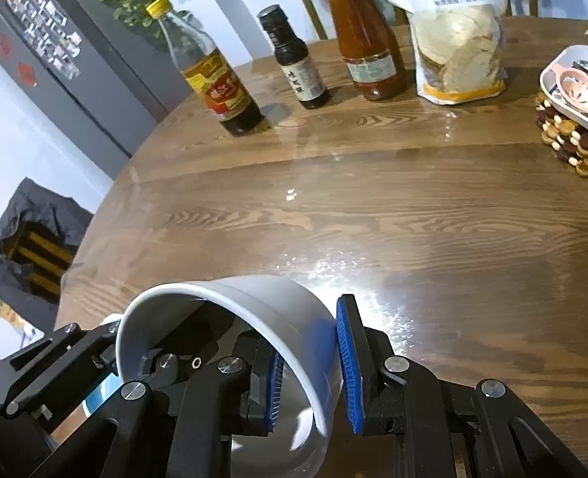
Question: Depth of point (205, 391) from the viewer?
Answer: 70 mm

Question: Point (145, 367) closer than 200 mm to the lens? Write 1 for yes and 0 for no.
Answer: 1

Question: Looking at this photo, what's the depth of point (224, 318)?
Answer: 129 mm

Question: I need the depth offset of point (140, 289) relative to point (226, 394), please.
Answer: 319 mm

